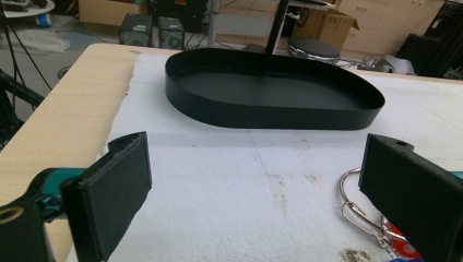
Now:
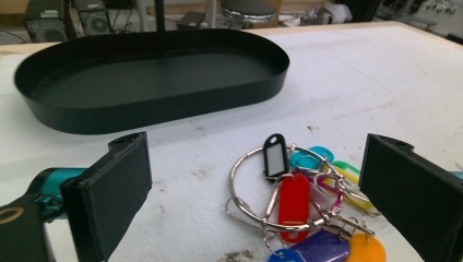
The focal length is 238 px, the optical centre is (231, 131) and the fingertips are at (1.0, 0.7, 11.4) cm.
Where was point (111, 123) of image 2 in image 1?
[231, 120]
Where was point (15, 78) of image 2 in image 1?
[165, 68]
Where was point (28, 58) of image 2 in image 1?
[172, 56]
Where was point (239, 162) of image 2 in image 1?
[345, 175]
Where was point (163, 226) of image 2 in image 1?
[286, 212]
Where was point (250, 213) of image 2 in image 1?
[368, 219]
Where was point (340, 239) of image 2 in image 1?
out of view
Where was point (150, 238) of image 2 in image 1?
[277, 219]
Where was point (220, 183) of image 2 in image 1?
[329, 189]
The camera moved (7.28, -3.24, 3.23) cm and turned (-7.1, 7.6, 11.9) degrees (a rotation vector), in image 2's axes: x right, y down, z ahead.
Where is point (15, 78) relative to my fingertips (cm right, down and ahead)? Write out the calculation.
In image 1: (165, 68)
Lens distortion: small
Corrected for the turn = (165, 68) rotated by (7.1, -7.6, -11.9) degrees = (110, 51)
Disparity in x = 110 - 15 = 95 px
Pixels from centre = 110 - 231 = -121 px
Depth = (focal length · move right - pixels from centre · move ahead) / disparity = (238 · 7.28 - (-121) · 3.23) / 95 = (1732.64 - (-390.83)) / 95 = 2123.47 / 95 = 22.4 cm
Right of the camera ≈ -20.6 cm
Down from the camera ≈ -5.0 cm
Offset = (right, down, depth) - fingertips = (-20.6, -5.0, 22.4) - (1.0, 0.7, 11.4) = (-21.6, -5.7, 11.0) cm
Is that point where the fingertips would close? no
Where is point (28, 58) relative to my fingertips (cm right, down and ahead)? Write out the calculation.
In image 1: (172, 56)
Lens distortion: small
Corrected for the turn = (172, 56) rotated by (7.1, -7.6, -11.9) degrees = (114, 37)
Disparity in x = 114 - 28 = 86 px
Pixels from centre = 114 - 231 = -117 px
Depth = (focal length · move right - pixels from centre · move ahead) / disparity = (238 · 7.28 - (-117) · 3.23) / 86 = (1732.64 - (-377.91)) / 86 = 2110.55 / 86 = 24.5 cm
Right of the camera ≈ -21.1 cm
Down from the camera ≈ -7.6 cm
Offset = (right, down, depth) - fingertips = (-21.1, -7.6, 24.5) - (1.0, 0.7, 11.4) = (-22.1, -8.3, 13.1) cm
Is that point where the fingertips would close? no
